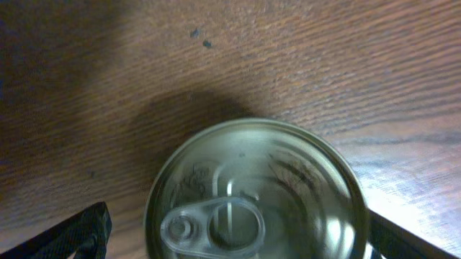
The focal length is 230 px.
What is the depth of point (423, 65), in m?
0.113
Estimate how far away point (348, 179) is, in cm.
7.8
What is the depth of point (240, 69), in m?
0.114
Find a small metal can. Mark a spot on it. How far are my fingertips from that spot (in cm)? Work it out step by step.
Where the fingertips would meet: at (227, 214), depth ≈ 9.5 cm
Small metal can: at (256, 197), depth ≈ 8.2 cm
Ahead = object depth - fingertip depth = 8.2 - 9.5 = -1.3 cm
Right of the fingertips ≈ 1.0 cm
Down from the fingertips ≈ -1.1 cm
Total distance = √(ahead² + right² + down²) = √((-1.3)² + 1.0² + (-1.1)²) = 2.0 cm
